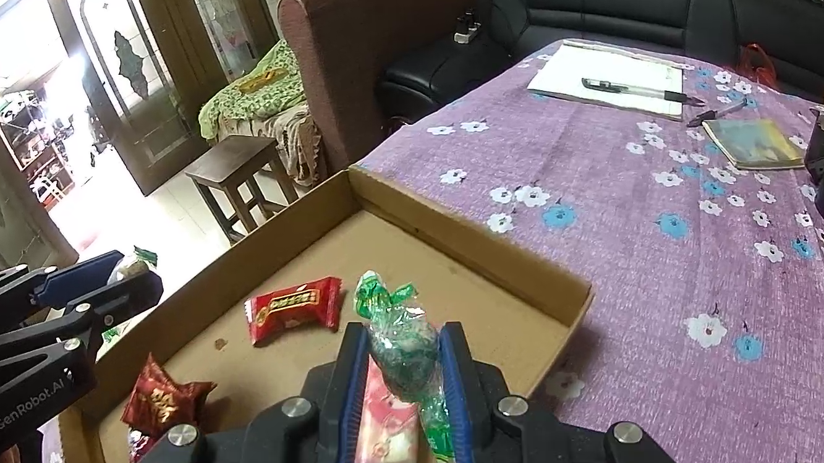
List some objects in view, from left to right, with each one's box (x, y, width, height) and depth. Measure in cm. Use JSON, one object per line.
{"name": "wooden stool", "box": [184, 135, 114, 108], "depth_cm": 119.3}
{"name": "red wrapped candy", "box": [245, 276, 96, 68], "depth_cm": 22.0}
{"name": "white paper pad", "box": [528, 43, 154, 78], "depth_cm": 41.3}
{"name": "black pen", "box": [582, 78, 123, 29], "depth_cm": 37.5}

